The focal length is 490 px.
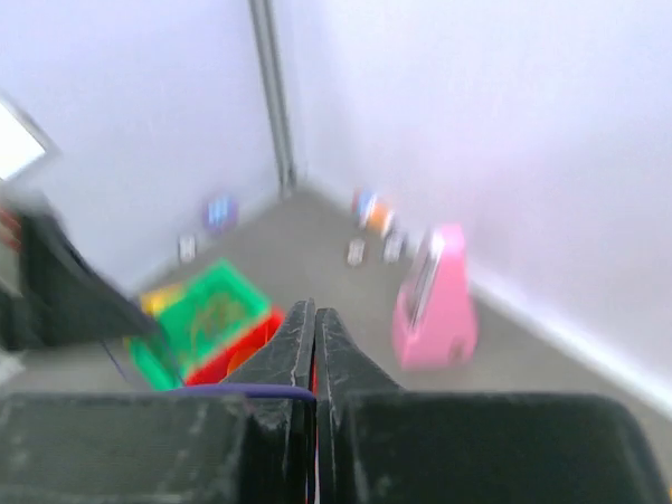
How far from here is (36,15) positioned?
57.1cm

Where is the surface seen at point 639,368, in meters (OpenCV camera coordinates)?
(0.397, 0.153, 0.636)

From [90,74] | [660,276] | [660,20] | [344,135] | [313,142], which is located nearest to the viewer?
[660,20]

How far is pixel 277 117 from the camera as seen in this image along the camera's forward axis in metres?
0.906

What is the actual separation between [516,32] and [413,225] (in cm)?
36.4

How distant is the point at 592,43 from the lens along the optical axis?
472 millimetres

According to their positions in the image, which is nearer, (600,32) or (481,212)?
(600,32)

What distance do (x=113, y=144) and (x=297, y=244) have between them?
1.096ft

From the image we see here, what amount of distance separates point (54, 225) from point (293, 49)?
23.78 inches

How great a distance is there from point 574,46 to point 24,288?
521 mm

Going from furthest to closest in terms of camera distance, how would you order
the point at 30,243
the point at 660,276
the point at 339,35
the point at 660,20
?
the point at 339,35 → the point at 660,276 → the point at 660,20 → the point at 30,243

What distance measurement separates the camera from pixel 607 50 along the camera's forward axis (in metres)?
0.465

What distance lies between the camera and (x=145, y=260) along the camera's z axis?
87.4 cm

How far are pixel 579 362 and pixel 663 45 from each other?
41.2cm

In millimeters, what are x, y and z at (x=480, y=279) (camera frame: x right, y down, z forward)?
(226, 44, 766)

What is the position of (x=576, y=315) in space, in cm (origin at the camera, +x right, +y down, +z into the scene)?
(33.1, 8.8, 67.0)

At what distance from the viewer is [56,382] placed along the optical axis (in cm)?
68.6

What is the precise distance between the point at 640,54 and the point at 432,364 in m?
0.430

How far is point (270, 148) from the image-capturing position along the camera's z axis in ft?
3.118

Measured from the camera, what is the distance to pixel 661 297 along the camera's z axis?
562mm

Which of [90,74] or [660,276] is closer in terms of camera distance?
[660,276]

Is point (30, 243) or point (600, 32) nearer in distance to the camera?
point (30, 243)

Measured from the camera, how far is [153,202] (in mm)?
822
